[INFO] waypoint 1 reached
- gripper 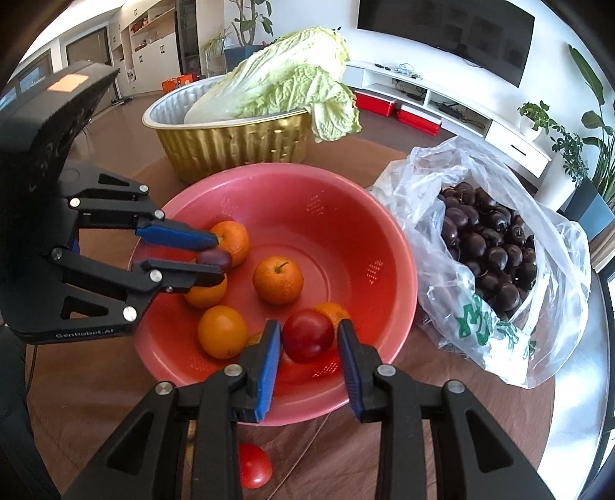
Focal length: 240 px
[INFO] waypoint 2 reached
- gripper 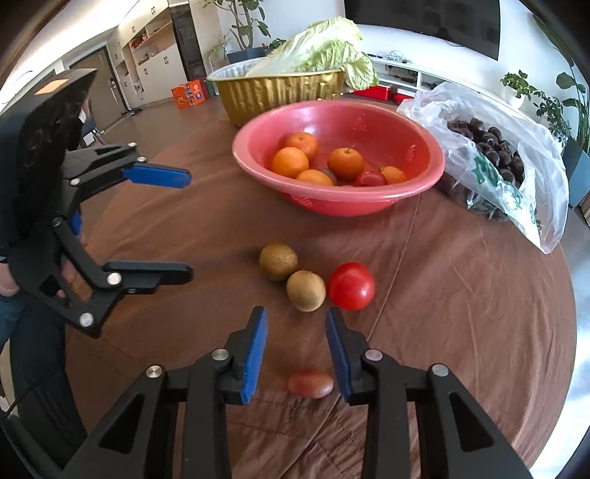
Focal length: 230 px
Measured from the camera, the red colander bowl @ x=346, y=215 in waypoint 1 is 185 mm away.
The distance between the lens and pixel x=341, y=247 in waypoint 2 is 175 mm.
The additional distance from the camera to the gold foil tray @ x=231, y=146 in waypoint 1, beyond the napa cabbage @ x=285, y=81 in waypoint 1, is 46 mm.
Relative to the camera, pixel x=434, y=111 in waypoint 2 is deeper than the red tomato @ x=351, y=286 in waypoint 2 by 63 mm.
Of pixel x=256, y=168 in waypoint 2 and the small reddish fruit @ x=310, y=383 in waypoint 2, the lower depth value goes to the small reddish fruit @ x=310, y=383 in waypoint 2.
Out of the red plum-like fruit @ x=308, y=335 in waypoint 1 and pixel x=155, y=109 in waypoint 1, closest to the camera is the red plum-like fruit @ x=308, y=335 in waypoint 1.
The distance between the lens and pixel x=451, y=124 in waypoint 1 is 1350 mm.
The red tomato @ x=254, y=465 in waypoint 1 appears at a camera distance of 97 mm.
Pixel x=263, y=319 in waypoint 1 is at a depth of 175 mm.
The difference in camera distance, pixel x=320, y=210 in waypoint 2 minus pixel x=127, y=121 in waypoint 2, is -2569 mm.
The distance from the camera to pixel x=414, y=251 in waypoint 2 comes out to 168 mm.
